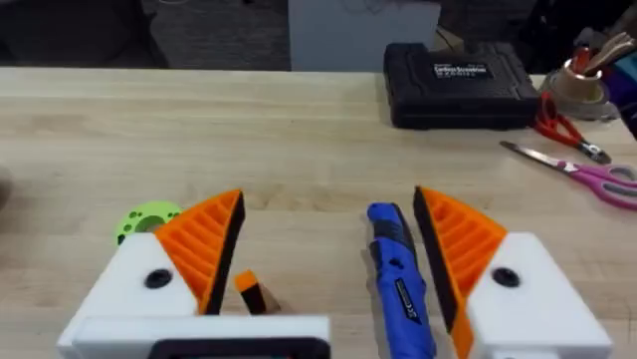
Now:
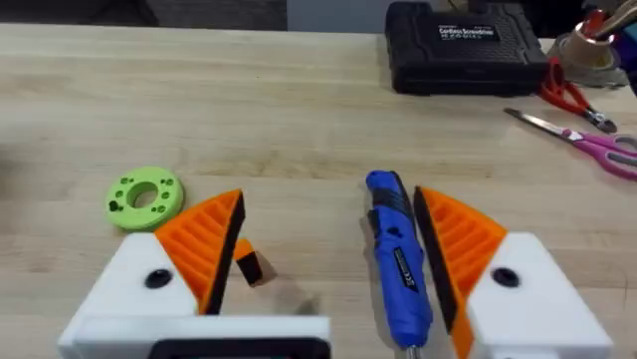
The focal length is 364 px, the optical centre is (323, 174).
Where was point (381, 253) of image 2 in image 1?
[383, 285]
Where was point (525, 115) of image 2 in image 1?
[520, 147]
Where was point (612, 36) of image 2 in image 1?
[600, 72]
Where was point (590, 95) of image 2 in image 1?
[583, 127]
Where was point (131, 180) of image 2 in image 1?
[140, 215]
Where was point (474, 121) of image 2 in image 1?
[471, 154]
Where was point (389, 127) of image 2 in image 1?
[389, 160]
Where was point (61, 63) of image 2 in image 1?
[76, 103]
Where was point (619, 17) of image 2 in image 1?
[605, 54]
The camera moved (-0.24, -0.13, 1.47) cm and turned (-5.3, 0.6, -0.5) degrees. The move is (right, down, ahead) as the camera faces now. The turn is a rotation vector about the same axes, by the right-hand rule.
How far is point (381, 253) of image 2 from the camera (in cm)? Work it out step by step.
In image 1: (383, 285)
Lens distortion: small
With the camera's turn undone = (383, 285) rotated by (5.3, -0.6, 0.5) degrees = (377, 249)
Disparity in x = 377 - 381 = -4 px, too small to triangulate
Depth by eye ≈ 39.9 cm
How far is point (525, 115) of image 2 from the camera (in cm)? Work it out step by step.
In image 1: (520, 147)
Lens distortion: small
With the camera's turn undone = (520, 147) rotated by (5.3, -0.6, 0.5) degrees = (518, 115)
Disparity in x = 518 - 525 = -7 px, too small to triangulate
Depth by eye ≈ 54.9 cm
